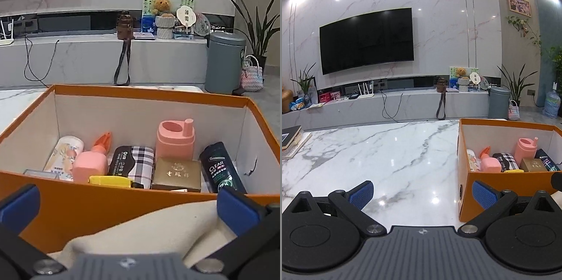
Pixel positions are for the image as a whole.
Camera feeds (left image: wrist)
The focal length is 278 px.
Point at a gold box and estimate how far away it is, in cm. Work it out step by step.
Position in the image: (177, 174)
Edges: (154, 171), (201, 175)
Apparent span = sqrt((201 - 154)^2 + (175 - 171)^2) = 47 px
Real span ≈ 5.7 cm
Depth = focal length * real span / apparent span = 278 * 5.7 / 47 = 33.7 cm
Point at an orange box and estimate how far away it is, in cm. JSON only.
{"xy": [97, 205], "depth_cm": 21.8}
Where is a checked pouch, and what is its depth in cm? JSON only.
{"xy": [134, 161], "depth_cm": 38.5}
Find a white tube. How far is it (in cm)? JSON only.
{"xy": [66, 155], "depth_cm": 38.6}
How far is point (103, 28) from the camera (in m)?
2.002
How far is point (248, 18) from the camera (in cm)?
194.6
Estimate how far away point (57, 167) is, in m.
0.373
